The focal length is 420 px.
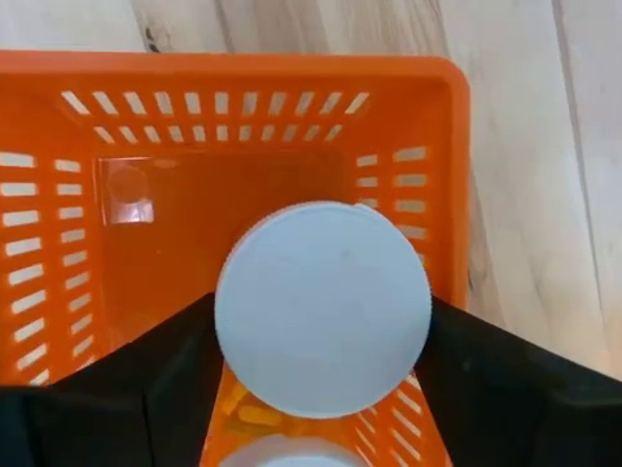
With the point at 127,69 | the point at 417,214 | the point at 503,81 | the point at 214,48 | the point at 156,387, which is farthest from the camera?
the point at 503,81

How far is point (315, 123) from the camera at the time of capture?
123 mm

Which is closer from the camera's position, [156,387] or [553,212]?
[156,387]

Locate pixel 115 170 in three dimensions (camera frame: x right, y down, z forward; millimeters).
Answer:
(-65, -21, 135)

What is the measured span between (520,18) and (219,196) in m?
0.128

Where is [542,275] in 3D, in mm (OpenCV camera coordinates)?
(92, 17, 173)

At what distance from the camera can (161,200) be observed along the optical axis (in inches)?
5.50

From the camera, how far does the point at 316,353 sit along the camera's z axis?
0.076 meters

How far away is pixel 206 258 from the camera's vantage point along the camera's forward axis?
14.5 cm

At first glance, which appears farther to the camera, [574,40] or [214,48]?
[574,40]

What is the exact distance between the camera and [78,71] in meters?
0.082

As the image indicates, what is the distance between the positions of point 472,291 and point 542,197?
0.045 metres

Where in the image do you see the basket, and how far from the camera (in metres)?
[202, 65], 0.087 metres

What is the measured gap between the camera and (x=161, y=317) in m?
0.144

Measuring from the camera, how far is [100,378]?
0.199 ft

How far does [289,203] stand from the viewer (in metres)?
0.149

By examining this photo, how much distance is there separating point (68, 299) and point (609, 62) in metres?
0.210

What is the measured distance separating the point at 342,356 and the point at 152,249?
0.089 metres
